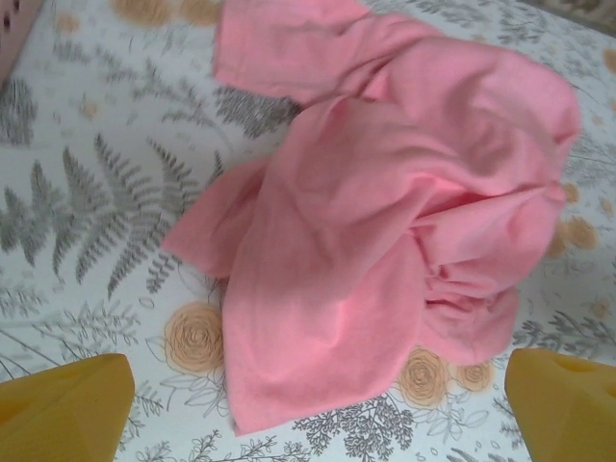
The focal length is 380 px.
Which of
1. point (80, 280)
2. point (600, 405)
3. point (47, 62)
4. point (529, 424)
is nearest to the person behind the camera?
point (600, 405)

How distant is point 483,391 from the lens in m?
0.259

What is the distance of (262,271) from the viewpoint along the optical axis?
203 millimetres

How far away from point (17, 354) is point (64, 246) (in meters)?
0.059

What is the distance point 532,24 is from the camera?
0.401 m

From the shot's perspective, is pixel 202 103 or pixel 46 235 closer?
pixel 46 235

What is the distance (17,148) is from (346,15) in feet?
0.825

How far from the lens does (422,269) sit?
21.8 centimetres

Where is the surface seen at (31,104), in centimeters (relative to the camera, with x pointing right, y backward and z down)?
(-17.1, -22.7, -7.8)

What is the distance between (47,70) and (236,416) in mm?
241

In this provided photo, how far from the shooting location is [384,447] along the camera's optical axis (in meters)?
0.229

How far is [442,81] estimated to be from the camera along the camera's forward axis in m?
0.261

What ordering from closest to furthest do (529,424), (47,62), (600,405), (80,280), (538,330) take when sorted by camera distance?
(600,405) < (529,424) < (80,280) < (47,62) < (538,330)

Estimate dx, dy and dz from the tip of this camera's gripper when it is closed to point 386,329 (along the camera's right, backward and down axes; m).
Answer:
(0.041, -0.118, 0.021)

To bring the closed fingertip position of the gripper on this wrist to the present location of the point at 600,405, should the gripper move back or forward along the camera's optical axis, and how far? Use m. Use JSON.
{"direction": "back", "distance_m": 0.028}

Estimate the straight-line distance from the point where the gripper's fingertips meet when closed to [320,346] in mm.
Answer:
127

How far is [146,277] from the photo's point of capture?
0.218 m

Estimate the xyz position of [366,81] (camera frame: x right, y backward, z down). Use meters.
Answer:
(0.041, -0.278, -0.112)

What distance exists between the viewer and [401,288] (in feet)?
0.701

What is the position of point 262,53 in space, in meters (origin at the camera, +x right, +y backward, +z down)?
(-0.038, -0.288, -0.137)

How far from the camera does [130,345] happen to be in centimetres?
20.6

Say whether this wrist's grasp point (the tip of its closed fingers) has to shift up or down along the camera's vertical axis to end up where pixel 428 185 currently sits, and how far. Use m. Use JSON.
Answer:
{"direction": "up", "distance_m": 0.061}

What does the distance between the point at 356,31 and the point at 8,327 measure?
297mm

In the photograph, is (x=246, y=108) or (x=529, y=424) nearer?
(x=529, y=424)

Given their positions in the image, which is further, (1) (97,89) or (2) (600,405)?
(1) (97,89)

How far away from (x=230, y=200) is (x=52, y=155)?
0.354 feet

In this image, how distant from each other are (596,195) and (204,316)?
0.368 meters
